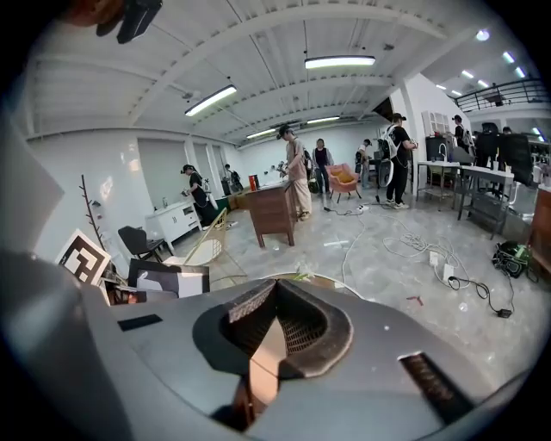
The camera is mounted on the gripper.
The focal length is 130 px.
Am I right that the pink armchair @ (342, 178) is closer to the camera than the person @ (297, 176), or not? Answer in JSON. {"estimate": false}
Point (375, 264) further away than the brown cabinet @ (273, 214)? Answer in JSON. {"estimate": false}
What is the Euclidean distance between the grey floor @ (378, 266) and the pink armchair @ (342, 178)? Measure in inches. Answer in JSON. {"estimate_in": 90.4}
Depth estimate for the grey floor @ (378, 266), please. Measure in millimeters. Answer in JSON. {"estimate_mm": 915}
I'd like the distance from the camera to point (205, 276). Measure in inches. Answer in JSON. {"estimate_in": 9.2}
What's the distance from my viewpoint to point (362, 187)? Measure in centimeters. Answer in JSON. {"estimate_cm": 363.7}
